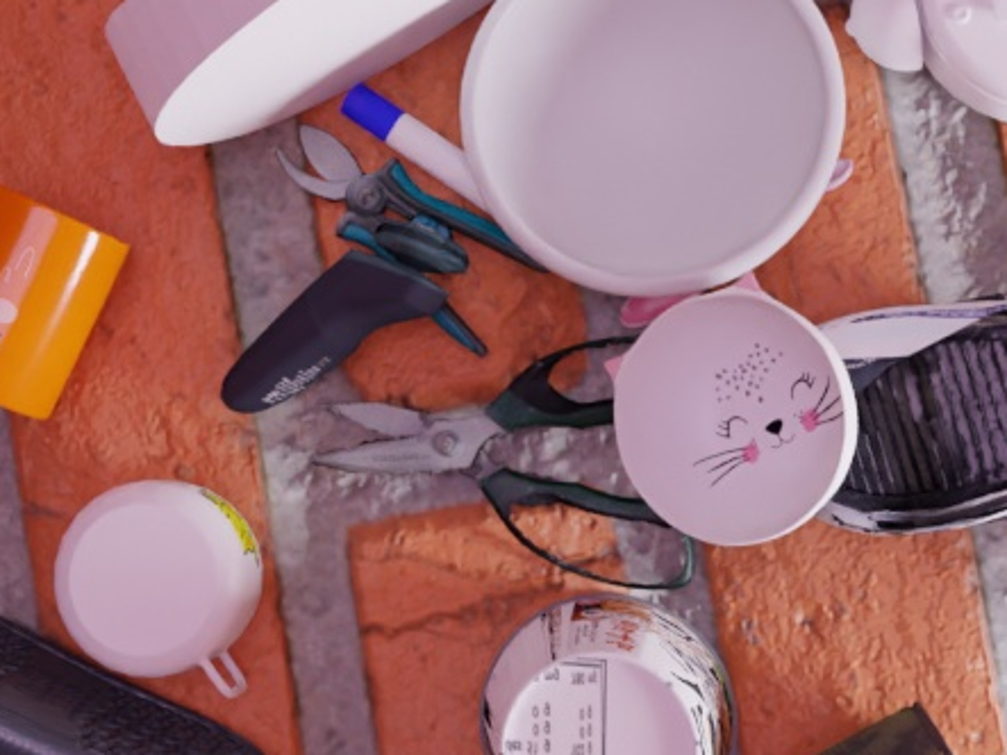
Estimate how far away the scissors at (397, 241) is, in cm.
103.0
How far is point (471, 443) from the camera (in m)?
1.01
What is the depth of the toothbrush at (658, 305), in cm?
100.6
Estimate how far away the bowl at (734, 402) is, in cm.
96.1
